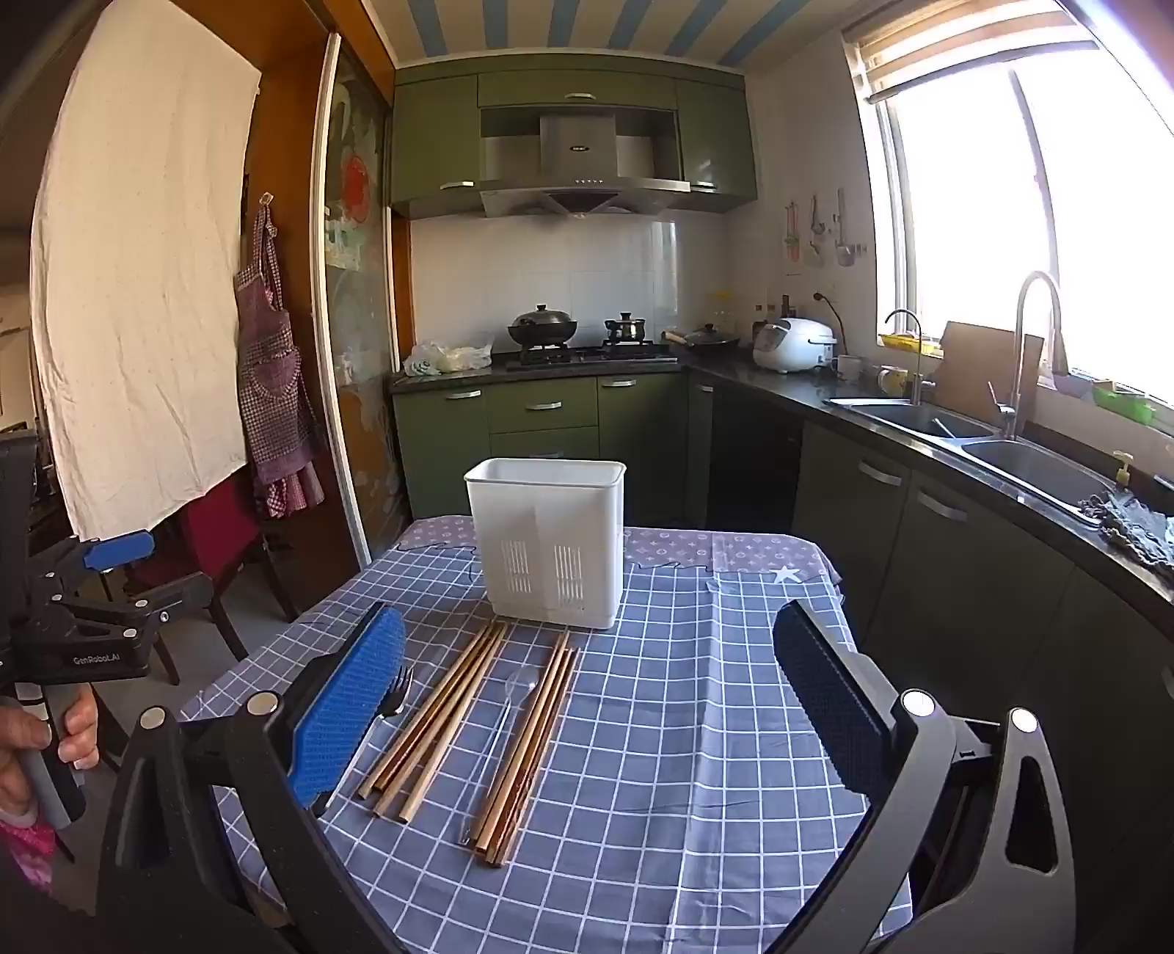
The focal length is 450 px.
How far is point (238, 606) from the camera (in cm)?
153.2
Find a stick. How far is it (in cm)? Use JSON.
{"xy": [511, 766], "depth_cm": 28.1}
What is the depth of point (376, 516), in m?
1.58
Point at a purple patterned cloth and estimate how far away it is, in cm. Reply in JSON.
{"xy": [780, 555], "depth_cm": 54.4}
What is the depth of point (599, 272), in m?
2.21
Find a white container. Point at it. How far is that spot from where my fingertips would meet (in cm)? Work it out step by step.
Where the fingertips would meet: at (586, 609), depth ≈ 12.9 cm
White container: at (548, 521), depth ≈ 39.9 cm
Forward = object depth − fingertip depth = 39.9 − 12.9 = 27.0 cm
Right of the fingertips ≈ -3.2 cm
Down from the fingertips ≈ -0.4 cm
Distance = √(forward² + right² + down²) = √(27.0² + (-3.2)² + (-0.4)²) = 27.2 cm
